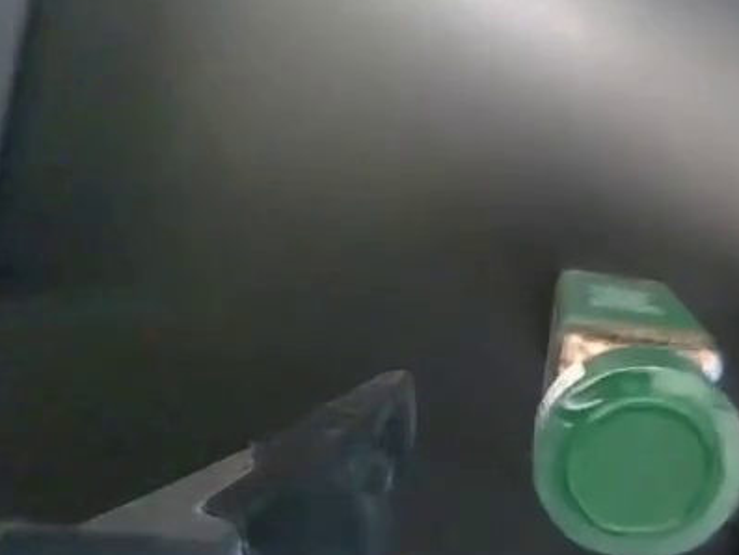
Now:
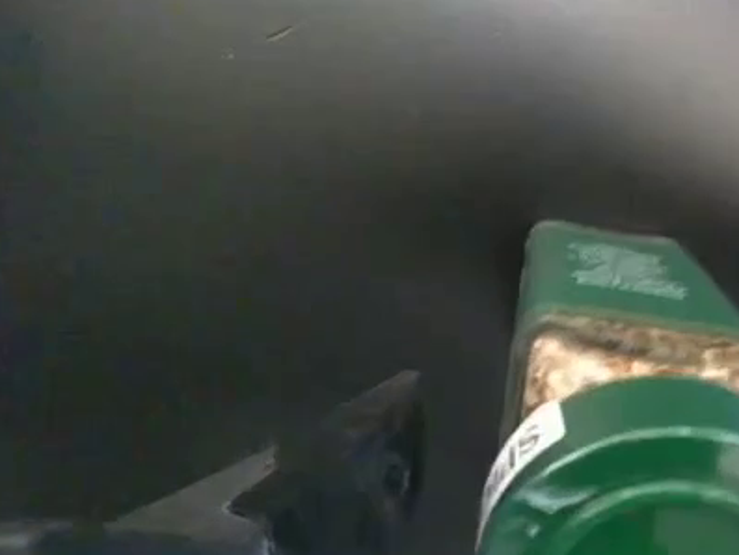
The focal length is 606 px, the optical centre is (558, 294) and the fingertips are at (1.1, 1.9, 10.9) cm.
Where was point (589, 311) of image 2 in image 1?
[600, 317]
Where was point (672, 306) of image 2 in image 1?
[654, 317]
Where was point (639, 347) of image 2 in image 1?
[632, 336]
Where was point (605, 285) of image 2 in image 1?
[610, 306]
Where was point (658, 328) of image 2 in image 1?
[643, 328]
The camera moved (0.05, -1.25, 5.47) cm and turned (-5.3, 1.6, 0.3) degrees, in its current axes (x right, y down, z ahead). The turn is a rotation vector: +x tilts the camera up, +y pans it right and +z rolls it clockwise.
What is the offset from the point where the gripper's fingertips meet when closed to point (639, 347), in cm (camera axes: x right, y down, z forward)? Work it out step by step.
In image 1: (632, 336)
Lens distortion: small
Corrected for the turn = (632, 336) rotated by (5.3, -1.6, -0.3) degrees = (615, 279)
Disparity in y = 279 - 347 = -68 px
Pixels from centre = 279 - 294 = -15 px
Depth = (focal length * move down - pixels from centre * move ahead) / disparity = (606 * (-1.25) - (-15) * 5.47) / (-68) = (-757.5 - (-82.05)) / (-68) = -675.45 / (-68) = 9.9 cm
Right of the camera = (x - centre x) * depth / focal length = (639 - 558) * 9.9 / 606 = 1.3 cm
Down from the camera = (y - centre y) * depth / focal length = (347 - 294) * 9.9 / 606 = 0.9 cm
From the fingertips = (right, down, depth) - fingertips = (1.3, 0.9, 9.9) - (1.1, 1.9, 10.9) = (0.2, -1.0, -1.0) cm
Would the fingertips close on that exact spot? maybe
